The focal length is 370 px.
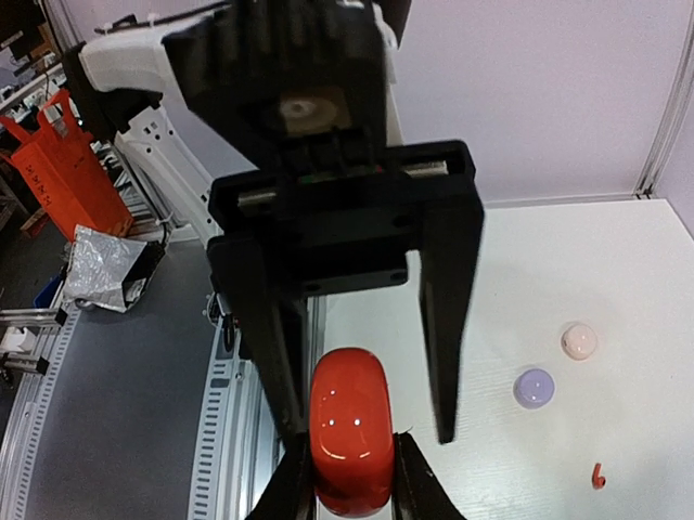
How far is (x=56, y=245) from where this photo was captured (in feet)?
7.144

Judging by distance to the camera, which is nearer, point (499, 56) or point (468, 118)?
point (499, 56)

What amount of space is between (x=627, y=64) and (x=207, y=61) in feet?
2.263

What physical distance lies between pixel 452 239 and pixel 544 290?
0.458 m

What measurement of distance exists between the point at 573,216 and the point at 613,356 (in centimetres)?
27.5

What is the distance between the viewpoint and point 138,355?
0.522 metres

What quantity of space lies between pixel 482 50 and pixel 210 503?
71.9 centimetres

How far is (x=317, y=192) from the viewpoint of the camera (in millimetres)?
129

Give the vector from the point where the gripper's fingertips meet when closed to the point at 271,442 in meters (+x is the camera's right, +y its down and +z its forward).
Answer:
(-0.097, 0.176, 0.322)

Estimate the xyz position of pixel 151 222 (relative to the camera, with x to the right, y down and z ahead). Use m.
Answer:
(-0.432, -0.080, 0.730)

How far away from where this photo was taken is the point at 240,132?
0.274ft

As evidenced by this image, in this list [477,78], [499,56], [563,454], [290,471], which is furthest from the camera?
[477,78]

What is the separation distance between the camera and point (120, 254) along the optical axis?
24.08 inches

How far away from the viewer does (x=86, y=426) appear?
447 millimetres

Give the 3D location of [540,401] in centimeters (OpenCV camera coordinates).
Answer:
(23.1, 17.2, 38.3)

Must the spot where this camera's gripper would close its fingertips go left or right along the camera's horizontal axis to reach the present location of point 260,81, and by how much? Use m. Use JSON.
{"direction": "left", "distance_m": 0.018}

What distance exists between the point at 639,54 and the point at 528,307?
0.477 metres

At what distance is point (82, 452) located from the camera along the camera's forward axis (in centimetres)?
41.8

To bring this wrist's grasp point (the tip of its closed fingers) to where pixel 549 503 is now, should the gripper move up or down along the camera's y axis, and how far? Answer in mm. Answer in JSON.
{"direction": "down", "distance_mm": 224}

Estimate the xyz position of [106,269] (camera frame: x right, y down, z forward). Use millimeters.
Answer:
(-452, 19, 590)

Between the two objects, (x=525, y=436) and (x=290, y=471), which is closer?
(x=290, y=471)

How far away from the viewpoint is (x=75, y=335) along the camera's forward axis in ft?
1.868

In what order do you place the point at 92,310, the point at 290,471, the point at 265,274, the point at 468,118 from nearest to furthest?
the point at 290,471, the point at 265,274, the point at 468,118, the point at 92,310

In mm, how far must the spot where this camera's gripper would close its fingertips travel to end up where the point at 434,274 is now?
60

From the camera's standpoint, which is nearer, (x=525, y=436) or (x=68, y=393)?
(x=525, y=436)

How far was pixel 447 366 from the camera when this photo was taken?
0.118 m

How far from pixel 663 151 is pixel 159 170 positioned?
2.871 feet
